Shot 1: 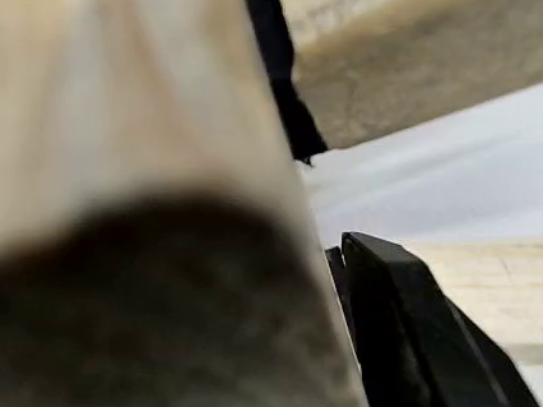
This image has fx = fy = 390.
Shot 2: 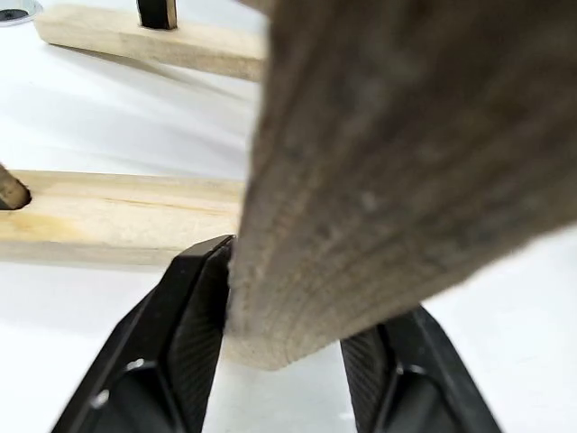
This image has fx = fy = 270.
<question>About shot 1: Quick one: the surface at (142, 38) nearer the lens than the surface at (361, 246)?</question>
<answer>Yes</answer>
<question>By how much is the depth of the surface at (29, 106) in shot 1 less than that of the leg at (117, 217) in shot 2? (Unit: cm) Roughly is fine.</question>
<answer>7 cm</answer>
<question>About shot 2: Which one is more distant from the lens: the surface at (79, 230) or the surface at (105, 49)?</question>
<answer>The surface at (105, 49)</answer>
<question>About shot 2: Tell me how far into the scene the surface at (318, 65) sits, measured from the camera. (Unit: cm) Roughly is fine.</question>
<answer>3 cm</answer>
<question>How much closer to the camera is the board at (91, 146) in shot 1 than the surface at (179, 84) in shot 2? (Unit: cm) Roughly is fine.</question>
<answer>19 cm</answer>
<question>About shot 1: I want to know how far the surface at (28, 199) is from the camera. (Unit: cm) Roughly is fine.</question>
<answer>4 cm</answer>
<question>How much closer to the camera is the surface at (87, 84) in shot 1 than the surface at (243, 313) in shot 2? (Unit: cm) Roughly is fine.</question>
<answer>3 cm</answer>
